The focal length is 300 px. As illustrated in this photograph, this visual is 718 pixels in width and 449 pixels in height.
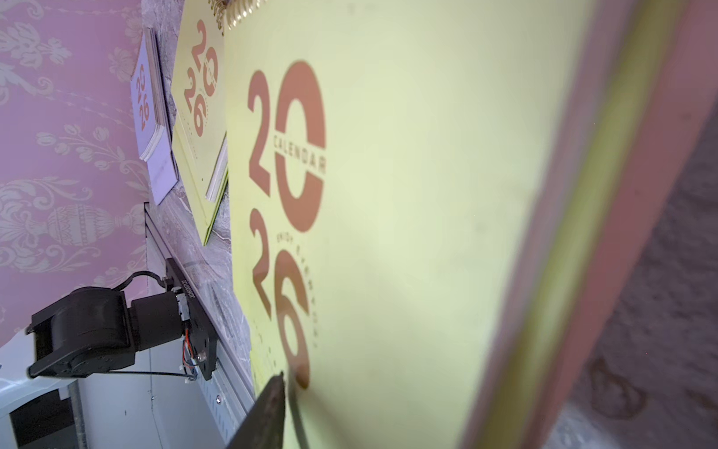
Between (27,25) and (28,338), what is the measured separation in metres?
0.435

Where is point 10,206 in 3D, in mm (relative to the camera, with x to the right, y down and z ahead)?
(-592, -28, 461)

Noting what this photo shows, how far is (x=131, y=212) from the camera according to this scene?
58.9 centimetres

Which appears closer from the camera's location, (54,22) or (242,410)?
(242,410)

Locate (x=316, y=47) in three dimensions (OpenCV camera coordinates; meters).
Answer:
(-0.009, -0.036, 0.064)

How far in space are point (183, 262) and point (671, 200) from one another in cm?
48.4

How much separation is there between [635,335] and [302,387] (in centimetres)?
9.9

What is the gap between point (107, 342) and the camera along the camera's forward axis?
0.304 meters

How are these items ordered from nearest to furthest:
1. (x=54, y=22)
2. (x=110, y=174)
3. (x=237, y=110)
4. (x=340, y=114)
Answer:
(x=340, y=114), (x=237, y=110), (x=54, y=22), (x=110, y=174)

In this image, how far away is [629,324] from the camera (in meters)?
0.092

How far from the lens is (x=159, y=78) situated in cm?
39.9

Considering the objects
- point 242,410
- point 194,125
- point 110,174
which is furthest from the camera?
point 110,174

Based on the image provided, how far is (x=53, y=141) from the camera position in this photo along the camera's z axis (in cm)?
47.0

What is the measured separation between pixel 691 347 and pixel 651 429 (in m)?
0.025

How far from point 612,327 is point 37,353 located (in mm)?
468

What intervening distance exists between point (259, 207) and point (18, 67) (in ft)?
2.002

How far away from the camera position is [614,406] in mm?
96

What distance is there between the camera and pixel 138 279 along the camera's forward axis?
645 mm

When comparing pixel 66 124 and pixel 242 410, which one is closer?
pixel 242 410

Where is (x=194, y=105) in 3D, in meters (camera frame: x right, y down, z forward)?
(-0.163, -0.110, 0.282)

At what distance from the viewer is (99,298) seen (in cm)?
32.5

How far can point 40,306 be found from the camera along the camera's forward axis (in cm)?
53.4

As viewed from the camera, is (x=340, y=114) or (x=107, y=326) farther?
(x=107, y=326)
